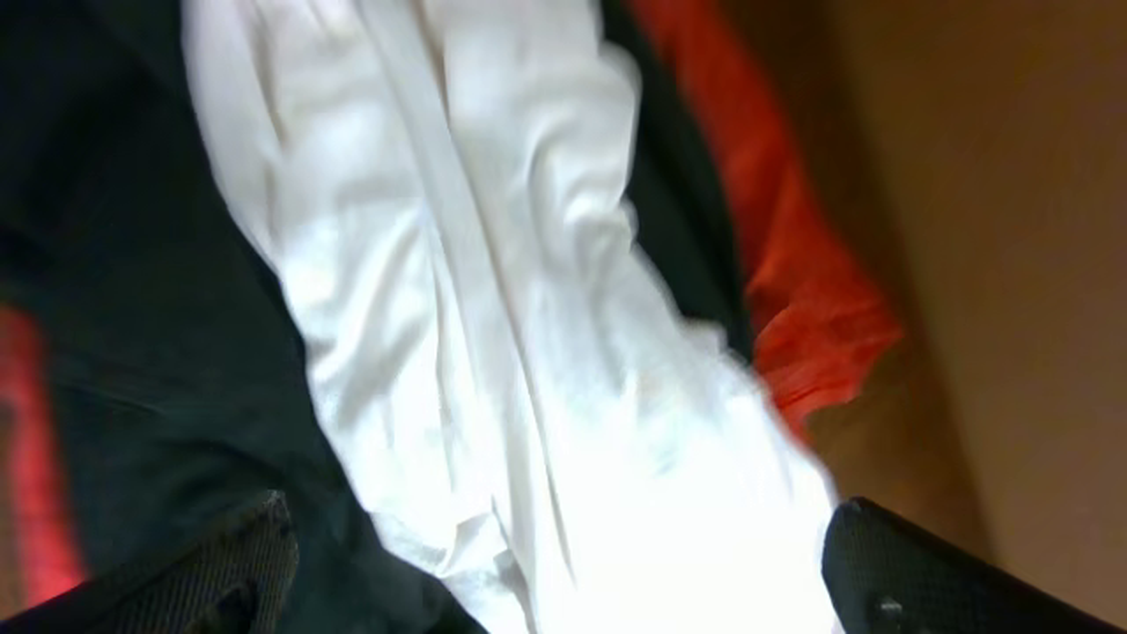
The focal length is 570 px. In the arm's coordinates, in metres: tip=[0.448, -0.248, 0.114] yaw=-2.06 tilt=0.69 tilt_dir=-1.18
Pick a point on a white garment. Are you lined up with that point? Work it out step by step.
White garment: at (576, 469)
Going straight down, the gripper lands at: (422, 451)
Offset right in the picture ≈ 0.048 m
Offset up in the picture ≈ -0.007 m
Picture right, in the arm's axes = (cos(yaw), sin(yaw)) = (cos(-2.06), sin(-2.06)) = (-0.470, -0.883)
Picture up, in the arm's axes = (-sin(yaw), cos(yaw)) = (0.883, -0.470)
Move = offset right · picture right + offset up · picture up = 0.048 · (-0.470, -0.883) + (-0.007) · (0.883, -0.470) = (-0.029, -0.039) m
Target = tip + move = (0.448, -0.248) + (-0.029, -0.039) = (0.419, -0.287) m
Distance to move = √((-0.029)² + (-0.039)²) = 0.049 m
Lined up (within 0.02 m)? 0.049 ≥ 0.02, so no
